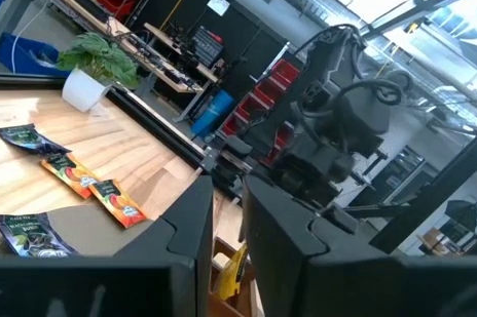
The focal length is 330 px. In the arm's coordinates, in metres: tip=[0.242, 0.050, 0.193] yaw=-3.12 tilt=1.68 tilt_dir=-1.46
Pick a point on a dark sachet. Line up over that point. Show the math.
Dark sachet: at (23, 136)
Where the gripper would land: below the picture
Error right in the picture ≈ -0.154 m
Error up in the picture ≈ 0.313 m
Picture right, in the arm's axes = (cos(yaw), sin(yaw)) = (cos(-3.12), sin(-3.12)) = (-1.000, -0.022)
Picture up, in the arm's axes = (-sin(yaw), cos(yaw)) = (0.022, -1.000)
Move = error right · picture right + error up · picture up = -0.154 · (-1.000, -0.022) + 0.313 · (0.022, -1.000) = (0.161, -0.310) m
Target = tip + move = (0.242, 0.050) + (0.161, -0.310) = (0.403, -0.260) m
Length of the move = √(0.161² + (-0.310)²) = 0.349 m
Already lined up (within 0.02 m)? 0.349 ≥ 0.02, so no
